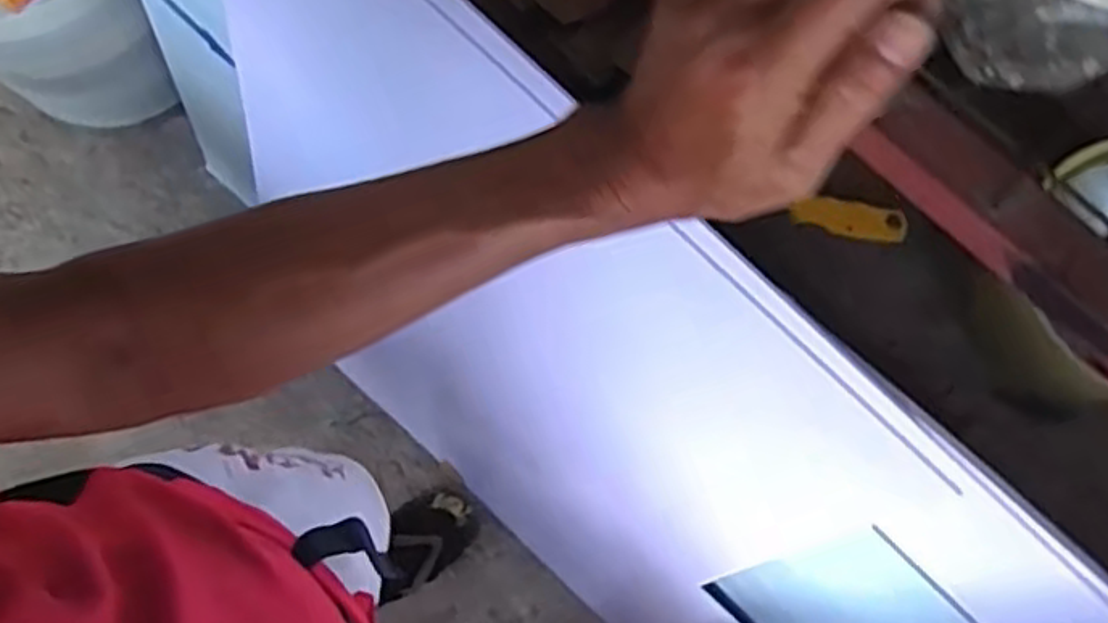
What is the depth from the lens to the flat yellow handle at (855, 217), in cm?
68.6
